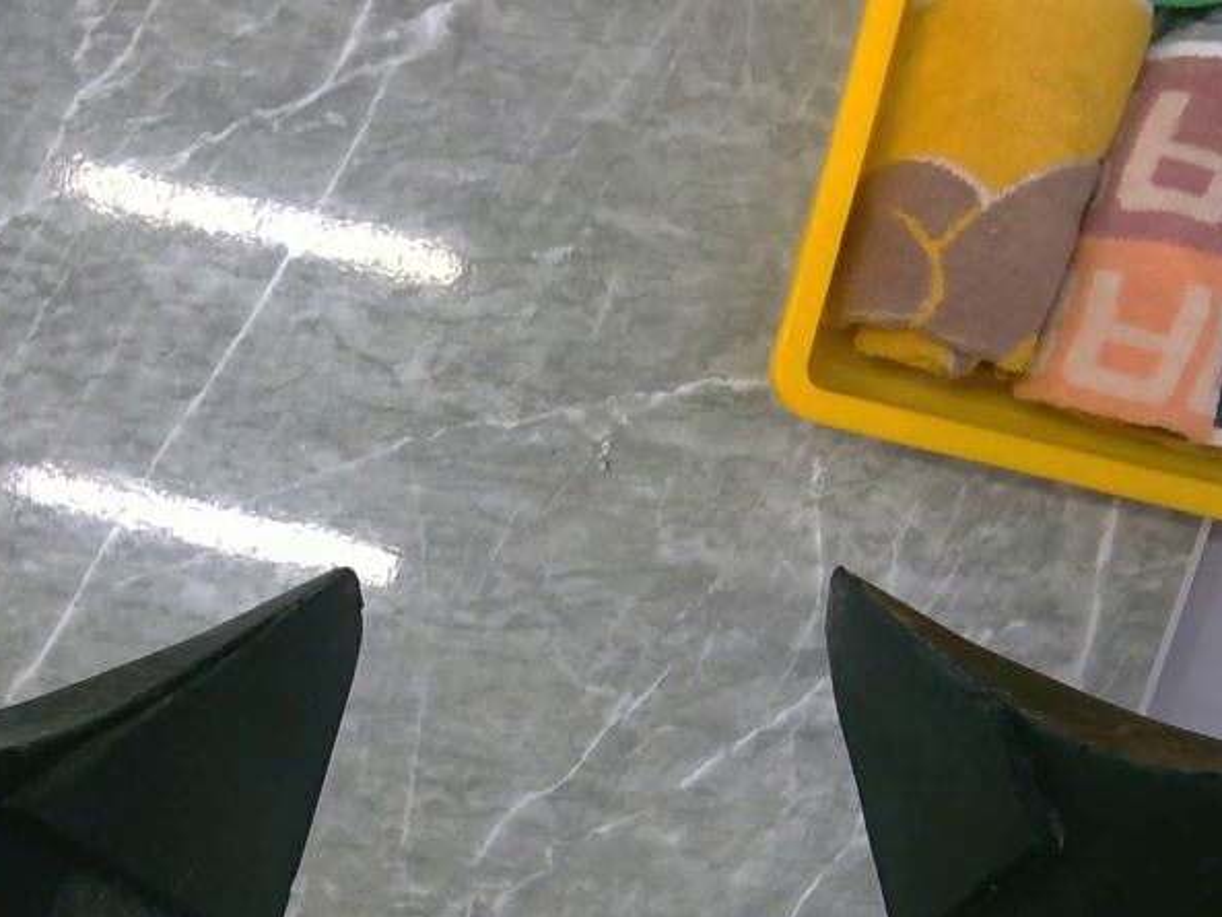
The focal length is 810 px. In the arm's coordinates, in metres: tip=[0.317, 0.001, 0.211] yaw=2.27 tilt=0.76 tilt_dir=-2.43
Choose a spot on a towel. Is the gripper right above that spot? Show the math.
Towel: at (1006, 91)
Spot straight below the gripper: (620, 479)
Gap right in the picture ≈ 0.129 m
Gap up in the picture ≈ 0.135 m
Picture right, in the arm's axes = (cos(yaw), sin(yaw)) = (cos(2.27), sin(2.27)) = (-0.644, 0.765)
Picture up, in the arm's axes = (-sin(yaw), cos(yaw)) = (-0.765, -0.644)
Move = gap right * picture right + gap up * picture up = 0.129 * (-0.644, 0.765) + 0.135 * (-0.765, -0.644) = (-0.186, 0.012) m
Goal = tip + move = (0.317, 0.001) + (-0.186, 0.012) = (0.131, 0.013) m
Distance to move = sqrt((-0.186)^2 + 0.012^2) = 0.186 m
Lined up (within 0.02 m)? 0.186 >= 0.02, so no
